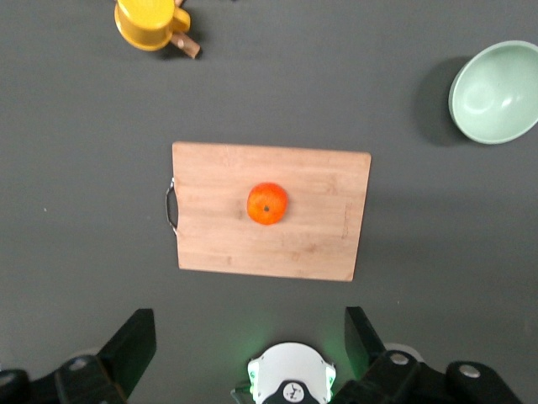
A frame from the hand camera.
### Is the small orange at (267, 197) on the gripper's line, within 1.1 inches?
No

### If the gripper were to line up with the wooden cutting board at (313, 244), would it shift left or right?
right

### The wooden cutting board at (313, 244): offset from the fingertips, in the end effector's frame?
Right: 3.3 inches, down: 1.8 inches, forward: 16.6 inches

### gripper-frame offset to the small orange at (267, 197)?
Right: 0.1 inches, up: 1.7 inches, forward: 13.8 inches

